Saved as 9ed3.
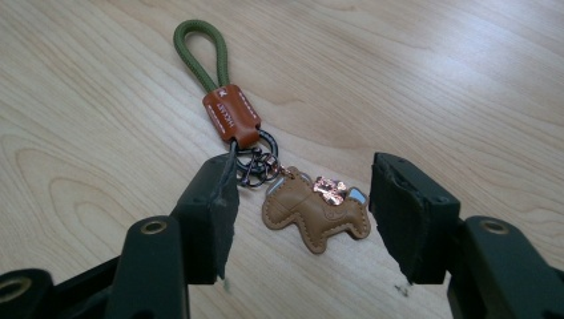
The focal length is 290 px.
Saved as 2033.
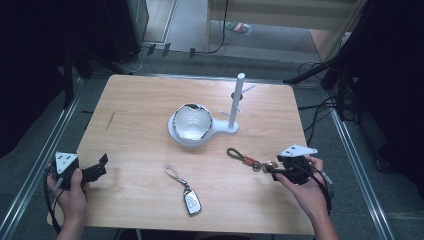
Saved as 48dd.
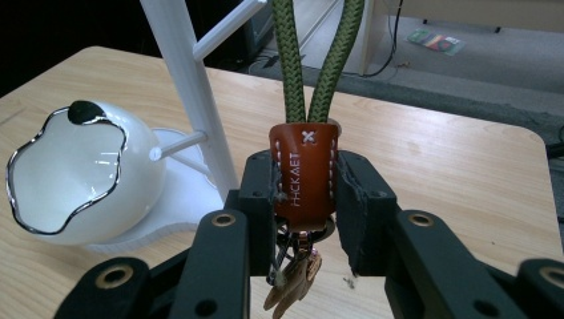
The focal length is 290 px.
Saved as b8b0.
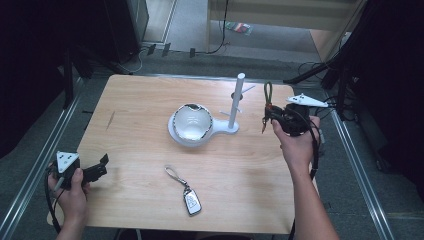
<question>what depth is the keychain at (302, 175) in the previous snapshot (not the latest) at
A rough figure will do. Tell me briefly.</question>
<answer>84 mm, roughly.</answer>
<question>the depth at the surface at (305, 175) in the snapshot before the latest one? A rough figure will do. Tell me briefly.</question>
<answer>84 mm or so.</answer>
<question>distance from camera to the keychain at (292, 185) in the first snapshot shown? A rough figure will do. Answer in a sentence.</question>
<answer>That's 158 mm.</answer>
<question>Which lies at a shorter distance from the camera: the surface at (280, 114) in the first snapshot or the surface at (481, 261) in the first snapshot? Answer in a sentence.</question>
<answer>The surface at (481, 261) in the first snapshot is closer to the camera.</answer>
